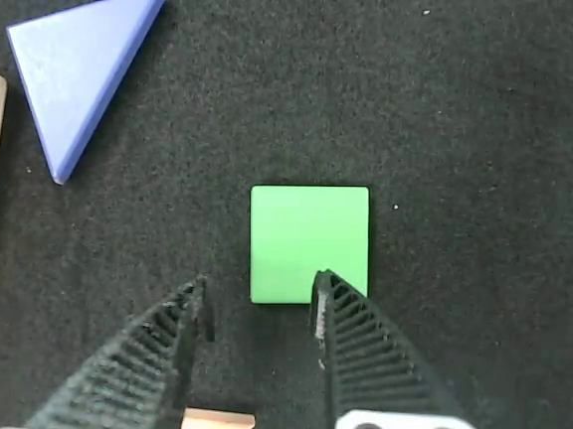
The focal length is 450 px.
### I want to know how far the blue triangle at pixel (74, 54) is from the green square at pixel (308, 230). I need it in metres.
About 0.088 m

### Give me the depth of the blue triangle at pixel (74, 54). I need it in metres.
About 0.135 m

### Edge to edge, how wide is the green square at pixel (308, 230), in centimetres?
About 3.5 cm

